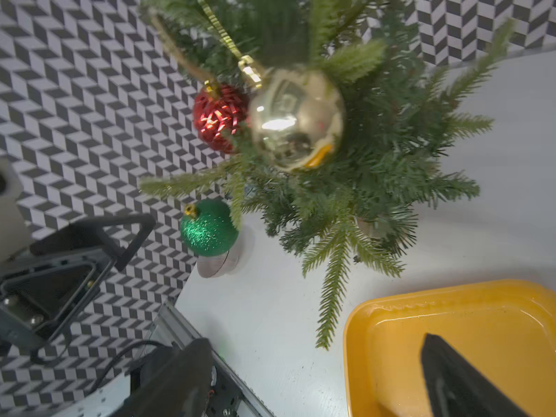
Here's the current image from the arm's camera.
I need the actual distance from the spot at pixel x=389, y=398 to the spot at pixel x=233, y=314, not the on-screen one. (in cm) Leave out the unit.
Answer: 32.4
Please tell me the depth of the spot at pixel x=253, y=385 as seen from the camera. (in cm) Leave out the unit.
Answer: 40.7
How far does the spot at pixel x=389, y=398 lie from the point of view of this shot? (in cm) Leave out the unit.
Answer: 29.2
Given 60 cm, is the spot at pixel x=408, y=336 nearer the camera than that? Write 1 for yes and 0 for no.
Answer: 1
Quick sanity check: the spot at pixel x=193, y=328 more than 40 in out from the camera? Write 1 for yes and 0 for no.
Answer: 0
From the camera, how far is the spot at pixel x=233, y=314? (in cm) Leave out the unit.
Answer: 50.8
